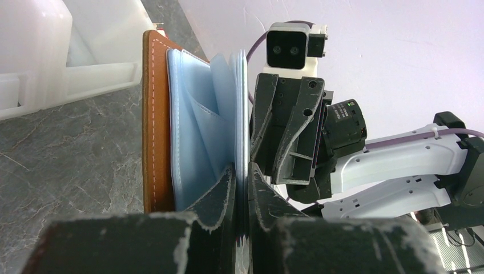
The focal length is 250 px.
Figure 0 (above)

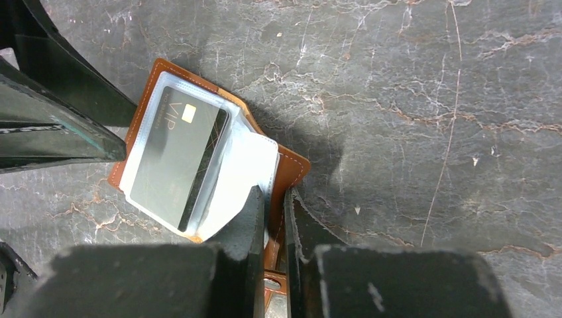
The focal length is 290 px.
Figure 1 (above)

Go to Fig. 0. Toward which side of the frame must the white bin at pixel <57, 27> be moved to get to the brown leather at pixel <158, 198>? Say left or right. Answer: right
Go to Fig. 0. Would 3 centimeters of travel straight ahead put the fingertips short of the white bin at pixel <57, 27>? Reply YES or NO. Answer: YES
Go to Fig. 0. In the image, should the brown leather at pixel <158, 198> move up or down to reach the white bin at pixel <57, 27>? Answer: up
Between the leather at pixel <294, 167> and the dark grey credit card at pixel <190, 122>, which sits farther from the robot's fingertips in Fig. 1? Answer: the dark grey credit card
